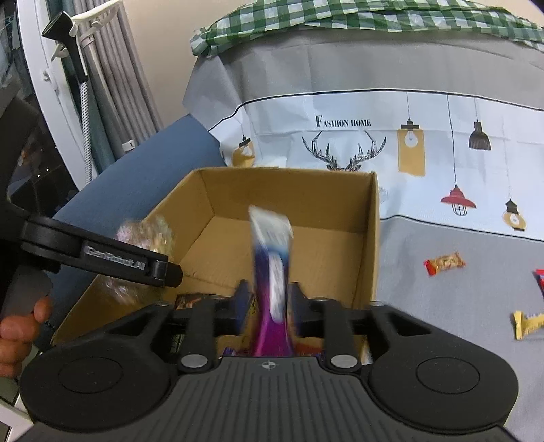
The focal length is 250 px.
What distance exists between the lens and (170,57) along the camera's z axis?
730 mm

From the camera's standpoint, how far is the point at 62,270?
0.796 ft

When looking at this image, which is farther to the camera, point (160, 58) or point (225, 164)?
point (160, 58)

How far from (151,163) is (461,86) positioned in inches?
25.77

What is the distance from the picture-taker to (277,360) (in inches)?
2.31

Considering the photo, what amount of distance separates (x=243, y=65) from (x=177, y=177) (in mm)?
329

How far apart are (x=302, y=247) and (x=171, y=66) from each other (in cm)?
84.5

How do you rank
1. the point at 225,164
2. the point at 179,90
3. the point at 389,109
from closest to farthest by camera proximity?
the point at 389,109
the point at 225,164
the point at 179,90

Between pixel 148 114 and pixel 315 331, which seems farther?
pixel 148 114

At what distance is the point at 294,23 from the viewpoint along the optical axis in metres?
0.425

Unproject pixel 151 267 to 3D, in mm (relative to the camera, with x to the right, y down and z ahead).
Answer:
(-77, 26, 152)

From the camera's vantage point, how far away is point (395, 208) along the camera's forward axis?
0.411 m

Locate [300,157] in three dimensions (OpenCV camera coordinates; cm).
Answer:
(6.9, -15.9, 56.5)

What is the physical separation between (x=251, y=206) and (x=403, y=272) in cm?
24.9

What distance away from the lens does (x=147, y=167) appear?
41.0 centimetres

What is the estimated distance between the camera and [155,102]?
0.886 meters

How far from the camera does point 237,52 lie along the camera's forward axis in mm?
507

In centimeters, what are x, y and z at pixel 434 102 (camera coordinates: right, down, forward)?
(34.6, -26.4, 40.6)

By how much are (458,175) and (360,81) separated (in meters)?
0.285

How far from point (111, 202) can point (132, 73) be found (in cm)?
73.8

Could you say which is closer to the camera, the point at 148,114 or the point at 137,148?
the point at 137,148

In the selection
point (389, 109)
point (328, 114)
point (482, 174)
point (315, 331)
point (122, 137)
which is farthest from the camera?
point (122, 137)

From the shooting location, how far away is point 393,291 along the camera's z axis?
0.301 m
